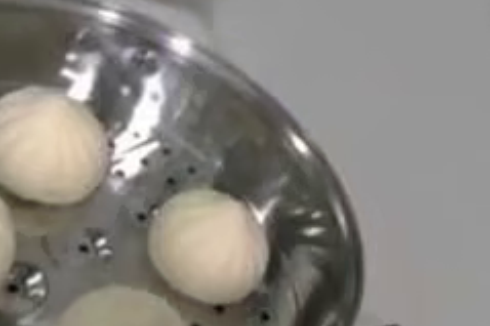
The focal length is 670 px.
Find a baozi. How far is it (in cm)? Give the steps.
Location: (44, 144)
Opposite edges: (14, 196), (72, 99)
Size in the image = √((72 − 14)² + (196 − 99)²) = 113 px
True size ≈ 6.6 cm
Distance from the camera = focal length × true size / size in the image = 670 × 6.6 / 113 = 39.1 cm
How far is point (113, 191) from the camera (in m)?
0.439
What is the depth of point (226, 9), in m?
0.954
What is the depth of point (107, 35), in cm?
45.6
